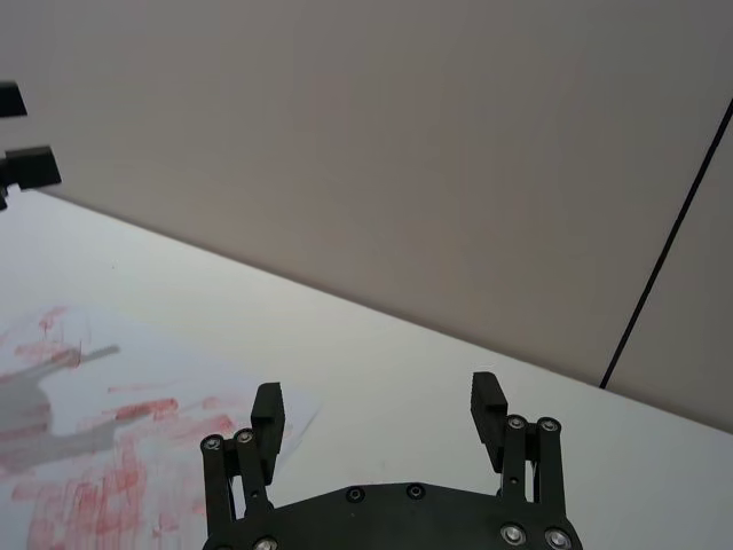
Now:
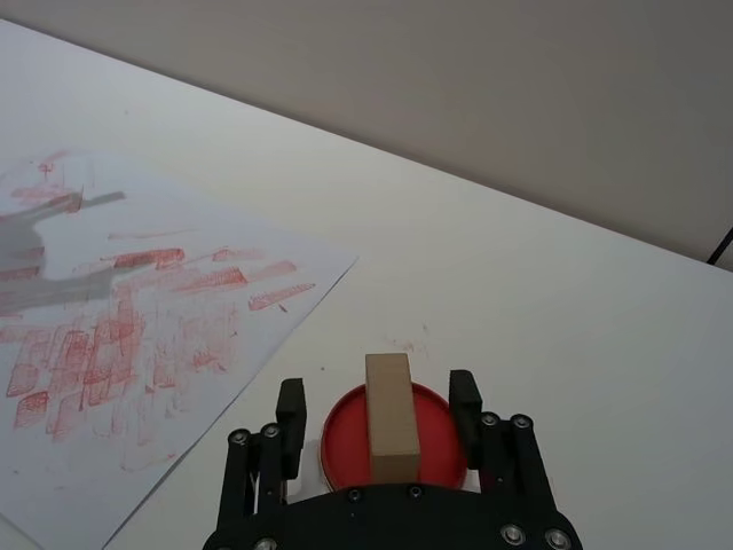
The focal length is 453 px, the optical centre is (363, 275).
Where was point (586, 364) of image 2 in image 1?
hidden
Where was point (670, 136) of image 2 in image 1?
[557, 295]
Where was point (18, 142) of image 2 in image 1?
[18, 300]
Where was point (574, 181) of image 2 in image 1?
[494, 325]
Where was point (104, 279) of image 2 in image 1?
[107, 431]
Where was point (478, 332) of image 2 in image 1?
[428, 460]
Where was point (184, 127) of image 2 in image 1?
[169, 281]
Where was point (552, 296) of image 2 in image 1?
hidden
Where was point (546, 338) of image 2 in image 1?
[482, 461]
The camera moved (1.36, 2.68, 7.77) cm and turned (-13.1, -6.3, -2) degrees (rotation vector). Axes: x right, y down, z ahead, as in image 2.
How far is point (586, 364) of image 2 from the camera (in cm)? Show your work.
In image 1: hidden, so can't triangulate
Estimated depth ≈ 25.8 cm
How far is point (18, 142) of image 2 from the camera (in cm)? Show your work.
In image 1: (18, 300)
Lens distortion: small
Corrected for the turn = (18, 300) rotated by (13.1, 6.3, 2) degrees = (87, 187)
Shift in x = 87 − 18 = 69 px
Pixels from centre = 87 − 363 = -276 px
Depth = (focal length × move right − pixels from centre × move ahead) ÷ shift = (453 × 1.36 − (-276) × 7.77) ÷ 69 = (616.08 − (-2144.52)) ÷ 69 = 2760.6 ÷ 69 = 40.0 cm
